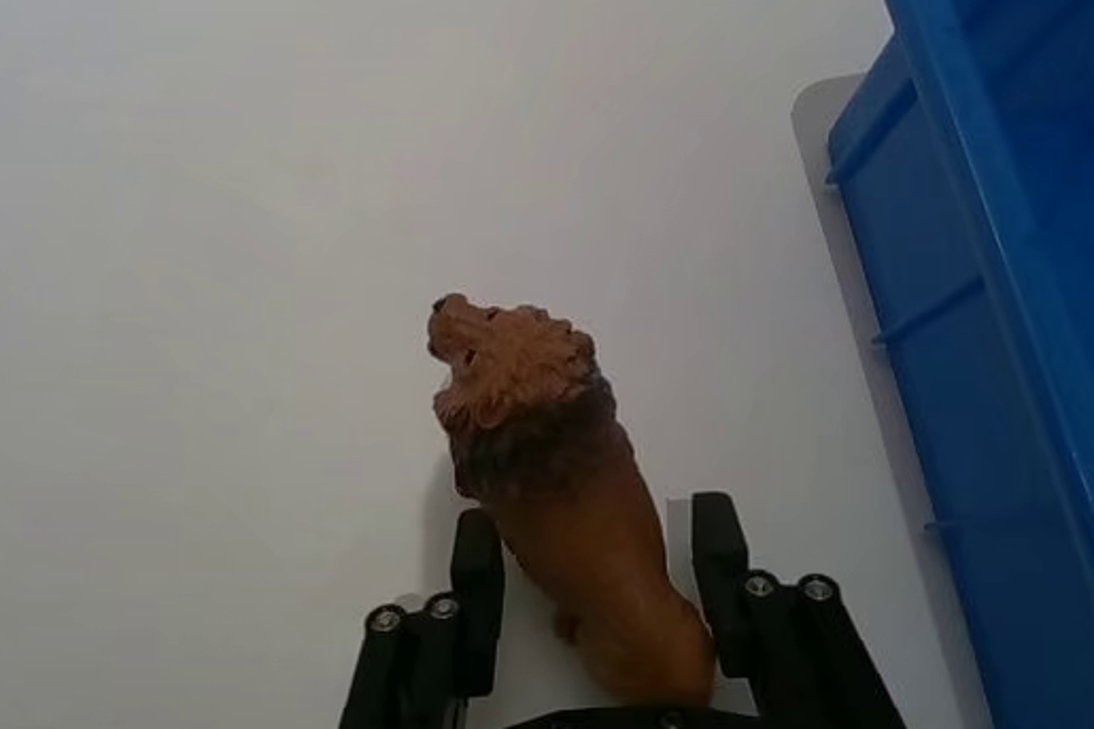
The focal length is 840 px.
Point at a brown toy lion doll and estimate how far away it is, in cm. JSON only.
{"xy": [540, 451], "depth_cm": 14.0}
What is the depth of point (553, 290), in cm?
21.6
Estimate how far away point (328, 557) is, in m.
0.187
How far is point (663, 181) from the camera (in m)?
0.232
